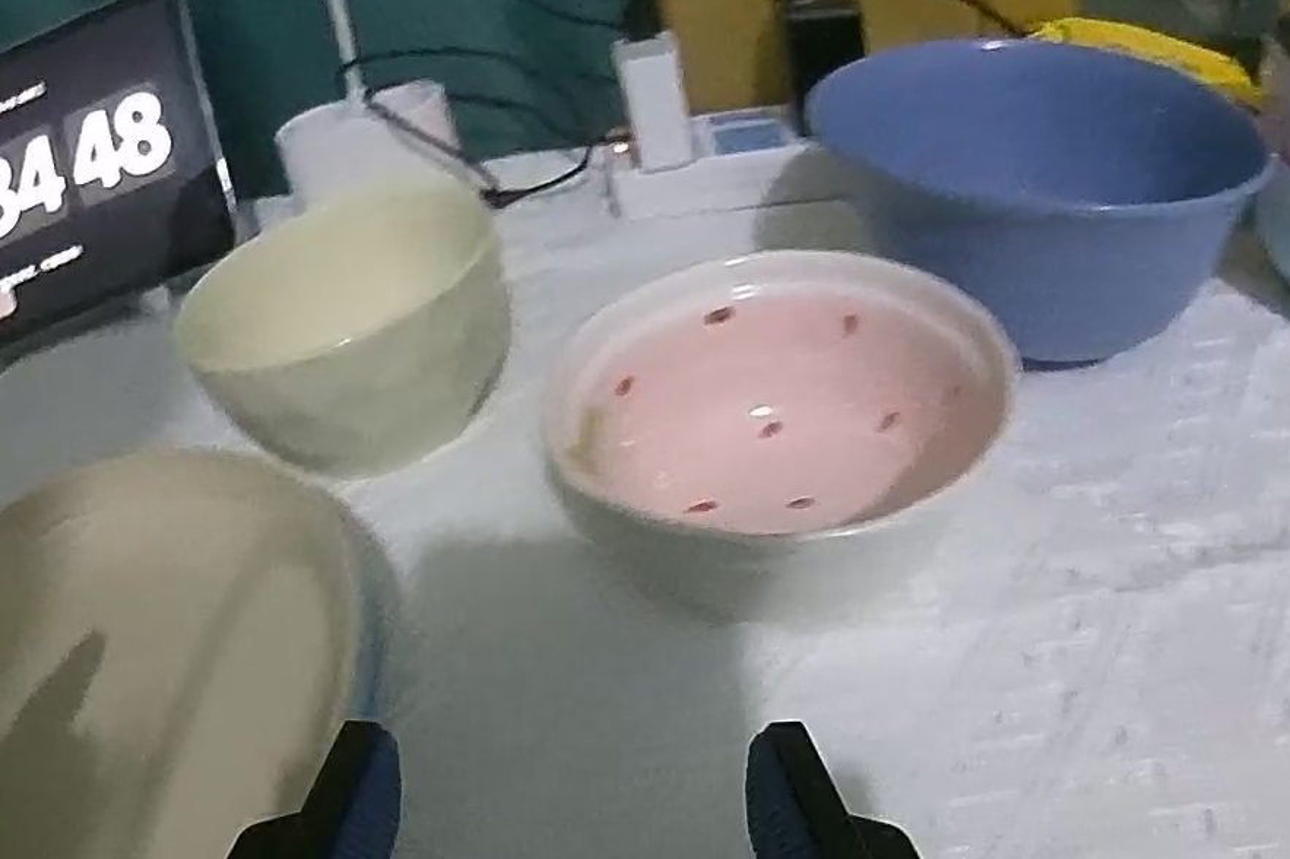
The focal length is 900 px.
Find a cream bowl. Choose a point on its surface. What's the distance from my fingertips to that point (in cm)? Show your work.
Where the fingertips would meet: pixel (581, 750), depth ≈ 12.9 cm
Cream bowl: pixel (402, 357), depth ≈ 26.4 cm
Ahead = object depth - fingertip depth = 26.4 - 12.9 = 13.5 cm
Right of the fingertips ≈ -5.2 cm
Down from the fingertips ≈ -8.0 cm
Total distance = sqrt(ahead^2 + right^2 + down^2) = sqrt(13.5^2 + (-5.2)^2 + (-8.0)^2) = 16.5 cm
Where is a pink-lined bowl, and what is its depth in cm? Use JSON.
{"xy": [767, 430], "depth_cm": 27.0}
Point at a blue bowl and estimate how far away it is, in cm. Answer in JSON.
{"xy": [1067, 252], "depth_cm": 21.5}
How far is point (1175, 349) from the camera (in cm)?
27.1
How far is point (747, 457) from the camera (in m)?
0.267
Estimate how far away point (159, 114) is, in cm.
42.0
